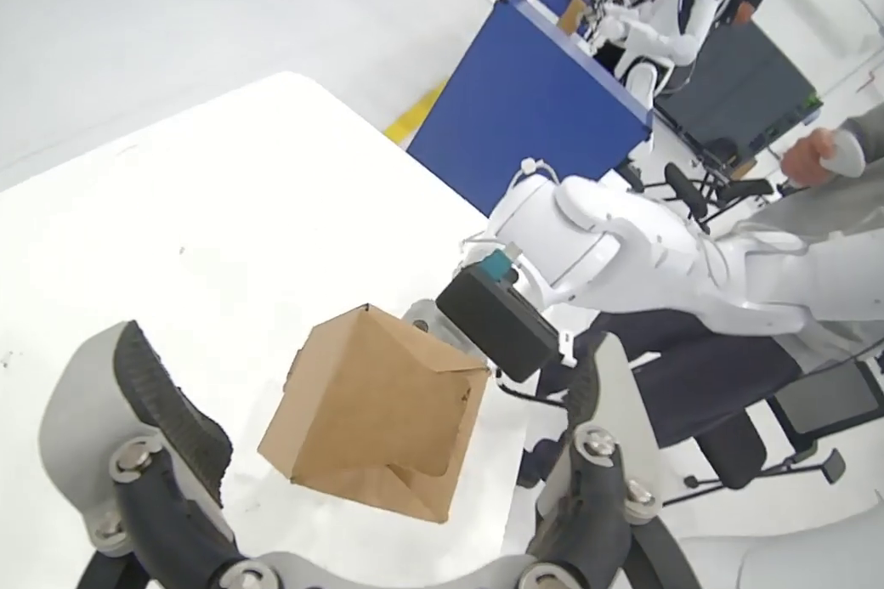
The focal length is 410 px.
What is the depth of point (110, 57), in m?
1.368
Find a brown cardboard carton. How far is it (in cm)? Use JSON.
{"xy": [367, 412], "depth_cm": 18.4}
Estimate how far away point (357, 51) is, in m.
2.270
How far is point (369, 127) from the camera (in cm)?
68.8
